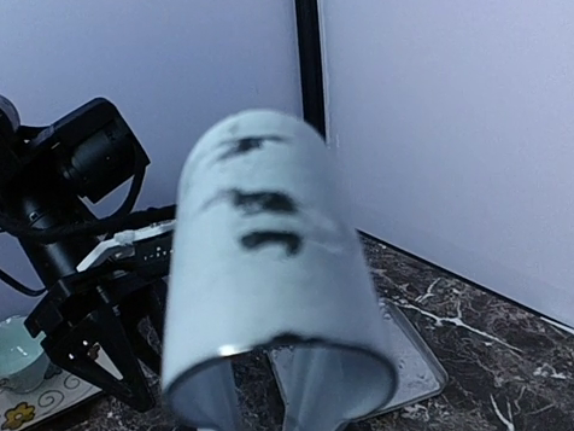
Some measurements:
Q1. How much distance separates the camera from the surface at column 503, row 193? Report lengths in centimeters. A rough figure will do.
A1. approx. 53 centimeters

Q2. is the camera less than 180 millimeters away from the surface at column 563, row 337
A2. no

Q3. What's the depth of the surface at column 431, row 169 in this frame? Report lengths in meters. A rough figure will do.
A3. approx. 0.62 meters

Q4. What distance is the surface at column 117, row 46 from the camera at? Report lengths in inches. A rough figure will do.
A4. approx. 20 inches

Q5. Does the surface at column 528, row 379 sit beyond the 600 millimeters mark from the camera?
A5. no

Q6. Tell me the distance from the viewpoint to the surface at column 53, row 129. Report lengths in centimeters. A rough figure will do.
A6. approx. 27 centimeters

